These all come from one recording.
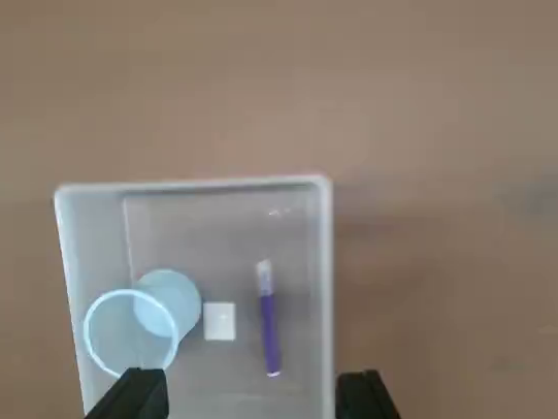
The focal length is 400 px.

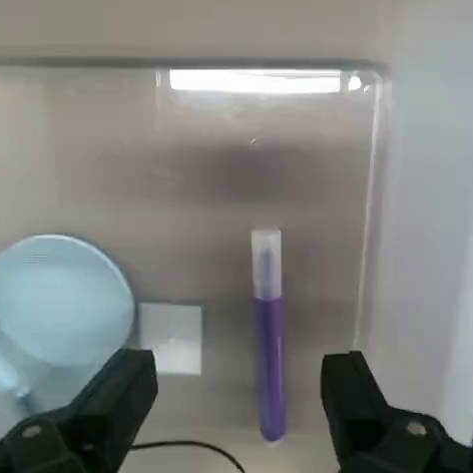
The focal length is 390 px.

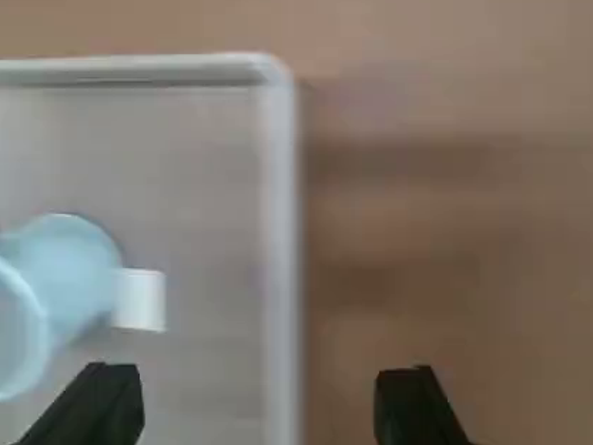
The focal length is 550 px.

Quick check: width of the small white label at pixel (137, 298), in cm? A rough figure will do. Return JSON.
{"answer_cm": 4}
